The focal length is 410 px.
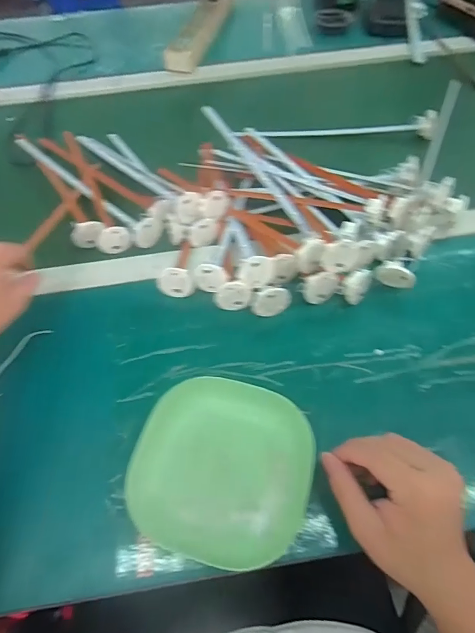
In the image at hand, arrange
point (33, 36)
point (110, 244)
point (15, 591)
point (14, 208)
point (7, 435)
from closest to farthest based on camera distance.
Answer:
point (15, 591), point (7, 435), point (110, 244), point (33, 36), point (14, 208)

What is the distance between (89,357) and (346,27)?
32.92 inches

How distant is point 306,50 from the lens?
0.776m

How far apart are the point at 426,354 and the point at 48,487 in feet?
1.257

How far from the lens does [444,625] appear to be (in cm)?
30.1

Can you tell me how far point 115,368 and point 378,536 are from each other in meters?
0.282

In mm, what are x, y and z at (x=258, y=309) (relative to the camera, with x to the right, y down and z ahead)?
(22, -7, 433)

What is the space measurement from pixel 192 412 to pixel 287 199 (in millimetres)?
285

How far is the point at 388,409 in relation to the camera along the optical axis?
394 millimetres

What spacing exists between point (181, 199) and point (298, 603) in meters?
0.511

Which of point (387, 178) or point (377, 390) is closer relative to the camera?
point (377, 390)

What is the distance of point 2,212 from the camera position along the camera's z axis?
42.66 inches

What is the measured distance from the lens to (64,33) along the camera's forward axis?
34.73 inches

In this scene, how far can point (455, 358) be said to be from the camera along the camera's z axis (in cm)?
41.6

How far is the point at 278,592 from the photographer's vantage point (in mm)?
518

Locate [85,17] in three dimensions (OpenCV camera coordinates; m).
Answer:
(-0.326, -0.642, 0.888)

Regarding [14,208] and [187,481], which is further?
[14,208]

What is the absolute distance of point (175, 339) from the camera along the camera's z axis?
446 mm

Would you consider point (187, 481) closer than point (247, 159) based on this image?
Yes

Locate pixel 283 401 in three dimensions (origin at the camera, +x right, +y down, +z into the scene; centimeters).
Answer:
(4.1, 7.6, 36.7)

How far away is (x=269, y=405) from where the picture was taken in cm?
36.9

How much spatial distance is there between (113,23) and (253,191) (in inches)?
26.58

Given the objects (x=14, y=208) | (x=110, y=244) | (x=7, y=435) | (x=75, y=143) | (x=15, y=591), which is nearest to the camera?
(x=15, y=591)
